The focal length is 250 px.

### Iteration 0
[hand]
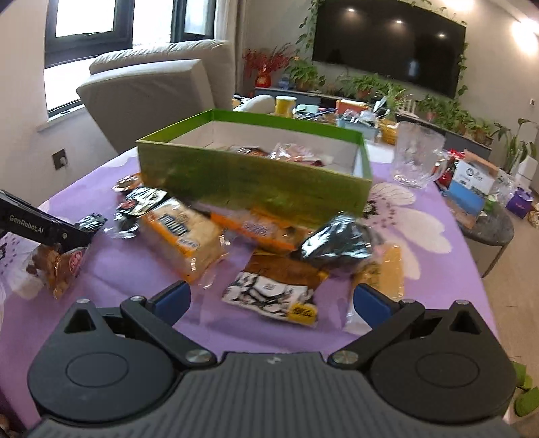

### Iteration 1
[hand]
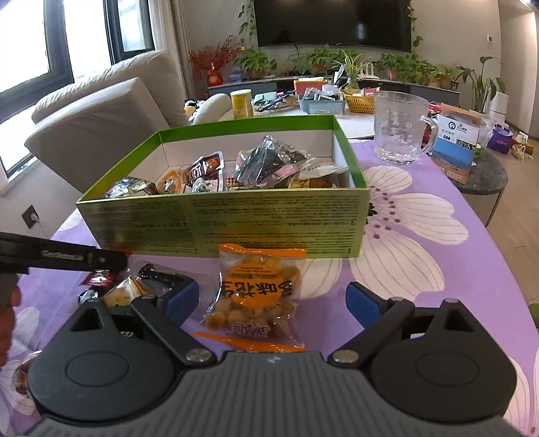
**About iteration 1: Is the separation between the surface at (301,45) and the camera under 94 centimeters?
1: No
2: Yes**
1: No

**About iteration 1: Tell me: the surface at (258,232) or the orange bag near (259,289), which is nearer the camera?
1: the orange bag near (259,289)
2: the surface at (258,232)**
1: the orange bag near (259,289)

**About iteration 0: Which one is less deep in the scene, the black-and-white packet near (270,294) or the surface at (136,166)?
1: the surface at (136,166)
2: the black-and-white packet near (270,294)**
2: the black-and-white packet near (270,294)

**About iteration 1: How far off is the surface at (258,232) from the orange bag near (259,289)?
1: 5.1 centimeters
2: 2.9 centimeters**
1: 5.1 centimeters

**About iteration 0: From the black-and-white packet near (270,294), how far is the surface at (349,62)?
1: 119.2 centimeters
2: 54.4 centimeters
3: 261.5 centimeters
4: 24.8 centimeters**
3: 261.5 centimeters

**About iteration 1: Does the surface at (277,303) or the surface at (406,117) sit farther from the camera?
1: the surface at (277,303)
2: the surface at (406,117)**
2: the surface at (406,117)

